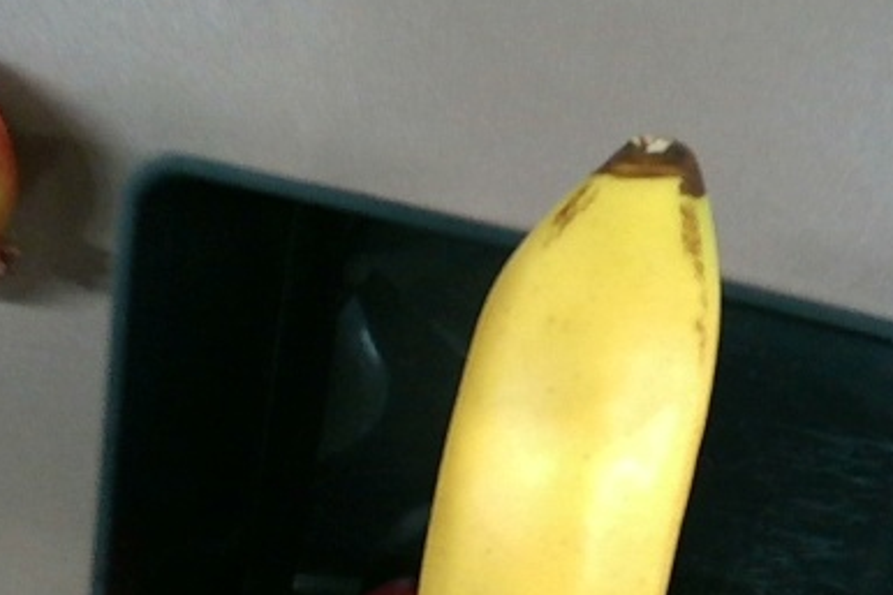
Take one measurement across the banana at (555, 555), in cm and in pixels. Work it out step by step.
Physical size ≈ 3.2 cm
Edge pixels: (430, 532), (666, 576)
Size in the image = √((666 − 430)² + (576 − 532)²) = 240 px
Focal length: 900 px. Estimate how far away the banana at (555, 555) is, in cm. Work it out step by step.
Distance from the camera = focal length × physical size ÷ size in the image = 900 × 3.2 ÷ 240 = 12.0 cm
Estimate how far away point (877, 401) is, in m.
0.314
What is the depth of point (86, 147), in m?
0.291
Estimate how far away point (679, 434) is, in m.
0.113
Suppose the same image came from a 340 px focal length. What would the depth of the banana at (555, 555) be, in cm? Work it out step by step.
Distance from the camera = focal length × physical size ÷ size in the image = 340 × 3.2 ÷ 240 = 4.5 cm
